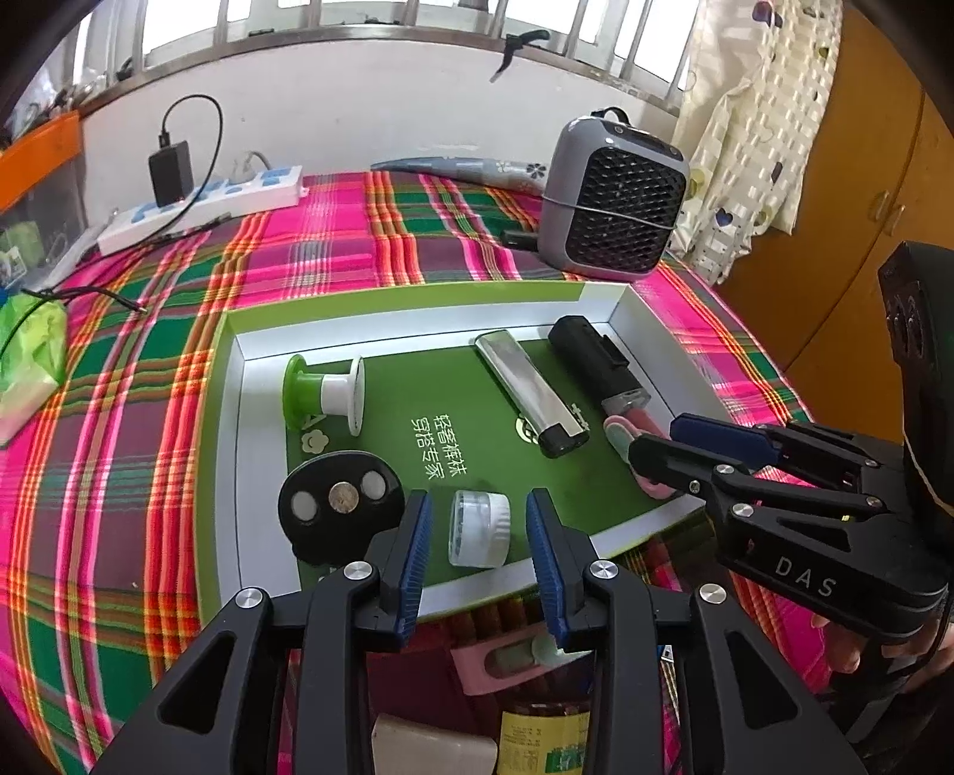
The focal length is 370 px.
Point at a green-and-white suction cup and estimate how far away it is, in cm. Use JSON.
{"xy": [306, 394], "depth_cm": 13.6}
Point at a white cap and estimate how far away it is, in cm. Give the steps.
Position in the image: (478, 542)
Opposite edges: (450, 527), (510, 532)
Size in pixels = sqrt((510 - 450)^2 + (532 - 527)^2) = 60 px
Real size: about 1.9 cm
Depth = focal length * real size / size in pixels = 370 * 1.9 / 60 = 11.7 cm
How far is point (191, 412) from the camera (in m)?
0.14
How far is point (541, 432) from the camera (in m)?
0.17
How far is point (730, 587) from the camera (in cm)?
13.7
